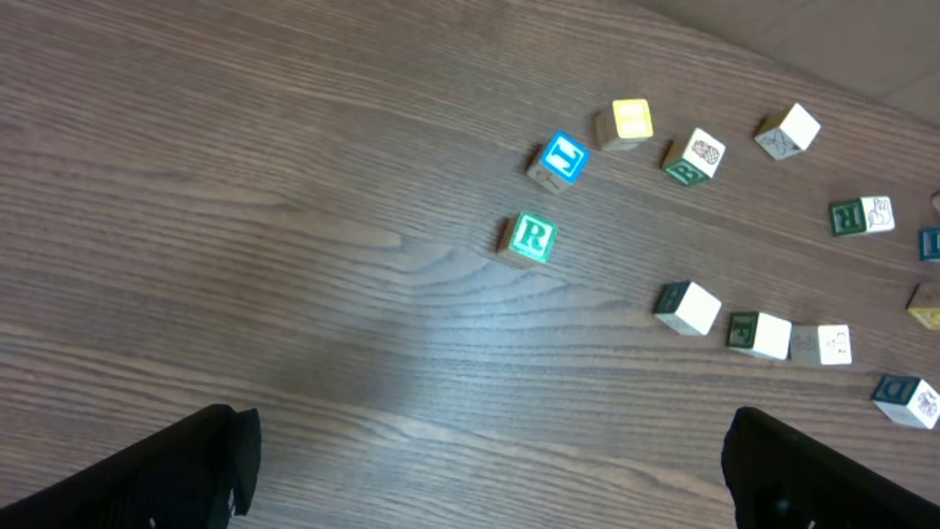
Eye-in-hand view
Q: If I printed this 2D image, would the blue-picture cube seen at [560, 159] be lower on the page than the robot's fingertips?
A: no
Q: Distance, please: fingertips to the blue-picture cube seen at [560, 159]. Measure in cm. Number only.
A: 28.1
